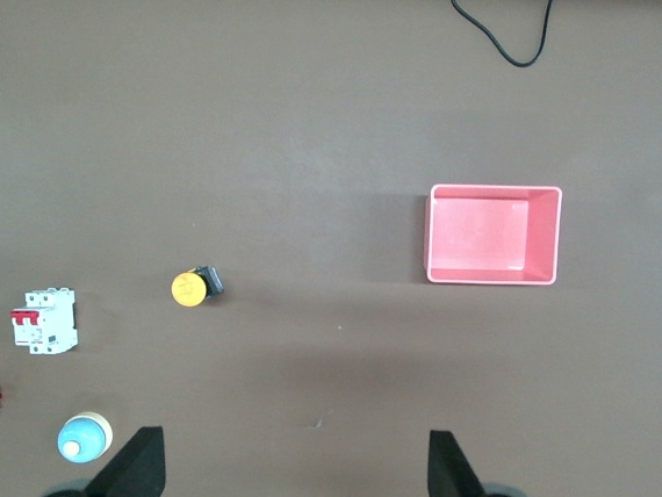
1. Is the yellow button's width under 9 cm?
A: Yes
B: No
A
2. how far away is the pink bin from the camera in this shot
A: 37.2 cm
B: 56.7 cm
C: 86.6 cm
B
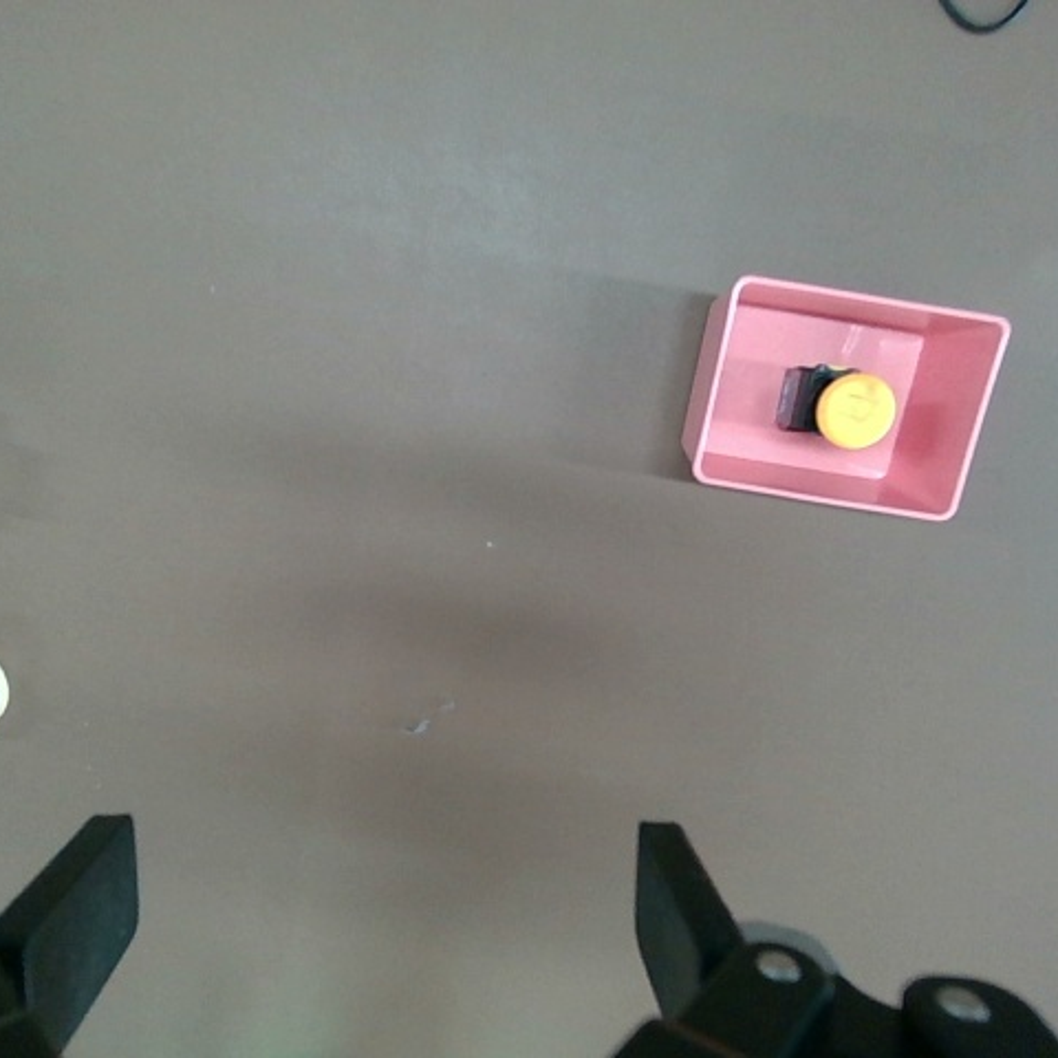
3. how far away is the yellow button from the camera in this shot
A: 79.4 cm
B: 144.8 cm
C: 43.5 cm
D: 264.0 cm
C
